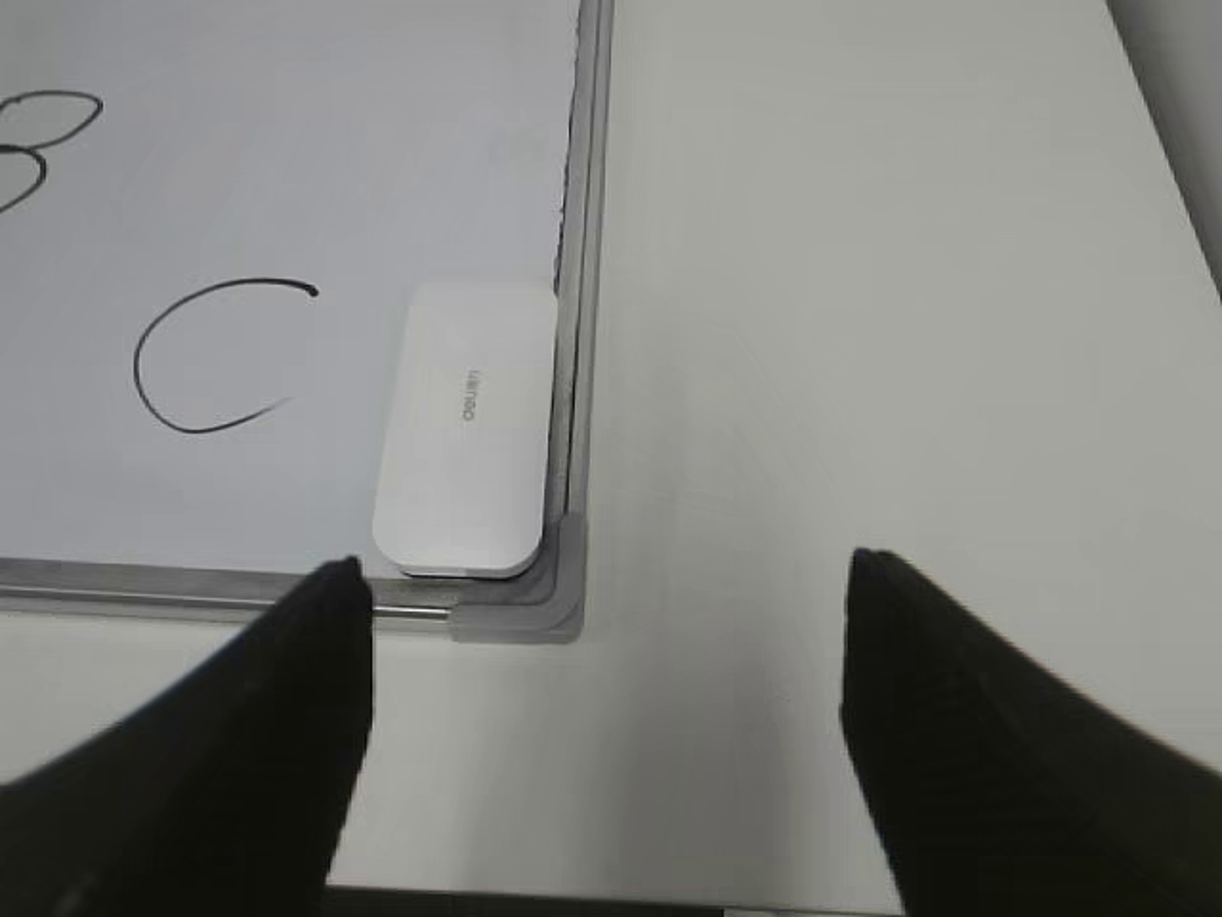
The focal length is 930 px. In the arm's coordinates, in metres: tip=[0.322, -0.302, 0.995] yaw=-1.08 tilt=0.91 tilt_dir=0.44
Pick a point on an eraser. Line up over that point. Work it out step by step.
Eraser: pixel (466, 426)
Spot straight below the gripper: (556, 802)
Error right in the image: about -0.037 m
Error up in the image: about 0.130 m
Image right, in the arm's axes = (cos(yaw), sin(yaw)) = (cos(-1.08), sin(-1.08)) = (0.471, -0.882)
Image up, in the arm's axes = (-sin(yaw), cos(yaw)) = (0.882, 0.471)
Move = error right * image right + error up * image up = -0.037 * (0.471, -0.882) + 0.130 * (0.882, 0.471) = (0.097, 0.094) m
Target = tip + move = (0.322, -0.302) + (0.097, 0.094) = (0.419, -0.208) m
Length of the move = sqrt(0.097^2 + 0.094^2) = 0.135 m
Already lined up (within 0.02 m)? 0.135 >= 0.02, so no
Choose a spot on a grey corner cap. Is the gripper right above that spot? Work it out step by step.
Grey corner cap: pixel (526, 614)
Spot straight below the gripper: (556, 802)
Error right in the image: about -0.013 m
Error up in the image: about 0.061 m
Image right, in the arm's axes = (cos(yaw), sin(yaw)) = (cos(-1.08), sin(-1.08)) = (0.471, -0.882)
Image up, in the arm's axes = (-sin(yaw), cos(yaw)) = (0.882, 0.471)
Move = error right * image right + error up * image up = -0.013 * (0.471, -0.882) + 0.061 * (0.882, 0.471) = (0.048, 0.040) m
Target = tip + move = (0.322, -0.302) + (0.048, 0.040) = (0.370, -0.262) m
Length of the move = sqrt(0.048^2 + 0.040^2) = 0.062 m
Lined up (within 0.02 m)? 0.062 >= 0.02, so no
